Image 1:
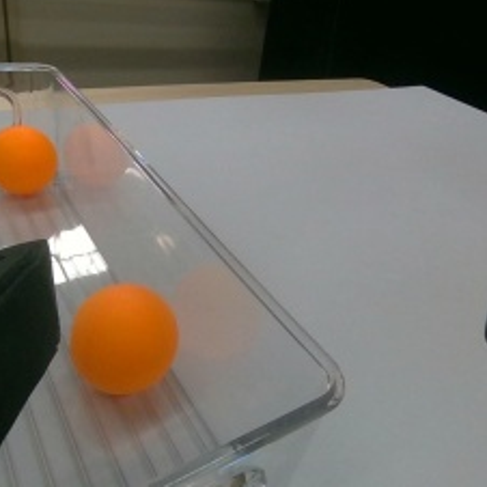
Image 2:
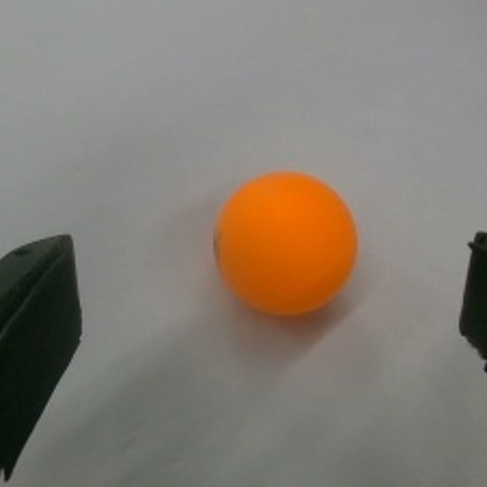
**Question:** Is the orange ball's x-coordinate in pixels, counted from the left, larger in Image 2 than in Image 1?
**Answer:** yes

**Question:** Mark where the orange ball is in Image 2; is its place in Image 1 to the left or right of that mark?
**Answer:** left

